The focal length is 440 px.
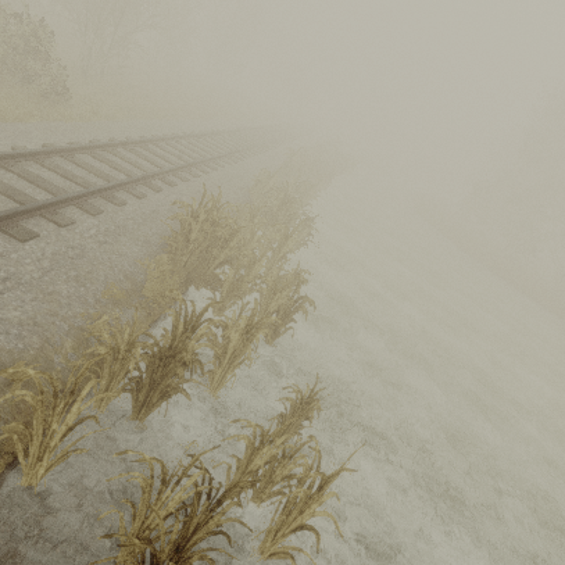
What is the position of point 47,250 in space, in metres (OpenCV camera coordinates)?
(-3.67, -0.48, 7.06)

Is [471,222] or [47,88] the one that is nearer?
[47,88]

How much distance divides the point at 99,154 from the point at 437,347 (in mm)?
11561

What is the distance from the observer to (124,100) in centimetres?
1950

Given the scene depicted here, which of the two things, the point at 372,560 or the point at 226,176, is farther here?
the point at 226,176

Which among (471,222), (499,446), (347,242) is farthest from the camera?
(471,222)

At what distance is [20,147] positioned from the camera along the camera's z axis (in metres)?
9.69

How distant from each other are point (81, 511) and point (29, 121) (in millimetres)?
11385

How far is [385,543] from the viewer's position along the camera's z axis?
6184 mm

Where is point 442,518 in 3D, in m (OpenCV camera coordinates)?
(2.71, 4.02, 7.25)

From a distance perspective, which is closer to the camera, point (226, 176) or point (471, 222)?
point (226, 176)

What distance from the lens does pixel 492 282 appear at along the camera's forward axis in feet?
97.6

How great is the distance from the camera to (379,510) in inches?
265

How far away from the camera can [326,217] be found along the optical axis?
2311 cm

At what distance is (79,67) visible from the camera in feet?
68.3

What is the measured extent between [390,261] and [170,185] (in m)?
12.6

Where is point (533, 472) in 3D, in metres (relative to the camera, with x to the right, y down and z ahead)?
(6.00, 4.56, 10.23)

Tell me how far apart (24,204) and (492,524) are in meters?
10.0

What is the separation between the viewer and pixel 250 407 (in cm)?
735

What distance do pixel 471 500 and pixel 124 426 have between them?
6.50 m

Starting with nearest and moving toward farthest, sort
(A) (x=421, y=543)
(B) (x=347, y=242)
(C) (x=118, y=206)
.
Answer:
(A) (x=421, y=543)
(C) (x=118, y=206)
(B) (x=347, y=242)

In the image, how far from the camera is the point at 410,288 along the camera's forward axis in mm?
19224
